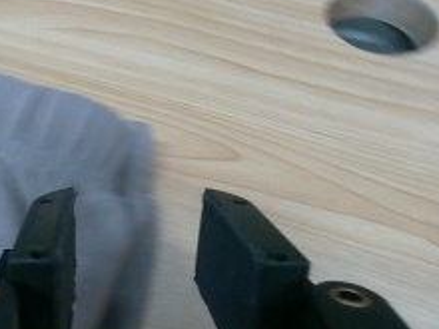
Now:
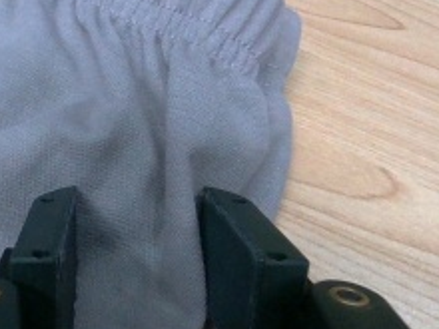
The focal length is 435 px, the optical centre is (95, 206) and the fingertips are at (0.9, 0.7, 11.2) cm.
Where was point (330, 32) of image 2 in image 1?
[175, 171]
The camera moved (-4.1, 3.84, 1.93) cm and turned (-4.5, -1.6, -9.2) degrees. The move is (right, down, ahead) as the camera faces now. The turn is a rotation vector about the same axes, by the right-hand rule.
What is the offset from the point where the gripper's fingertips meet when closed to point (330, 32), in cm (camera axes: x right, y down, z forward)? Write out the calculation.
In image 1: (175, 171)
Lens distortion: small
Without the rotation = (175, 171) rotated by (4.5, 1.6, 9.2) degrees = (196, 151)
Disparity in x = 196 - 330 = -134 px
Pixels from centre = 196 - 95 = 101 px
Depth = (focal length × move right - pixels from centre × move ahead) / disparity = (435 × (-4.1) - 101 × 1.93) / (-134) = (-1783.5 - 194.93) / (-134) = -1978.43 / (-134) = 14.8 cm
Right of the camera = (x - centre x) × depth / focal length = (330 - 95) × 14.8 / 435 = 8.0 cm
Down from the camera = (y - centre y) × depth / focal length = (32 - 206) × 14.8 / 435 = -5.9 cm
Offset = (right, down, depth) - fingertips = (8.0, -5.9, 14.8) - (0.9, 0.7, 11.2) = (7.1, -6.6, 3.6) cm
If I closed now, would that point be between the fingertips? no
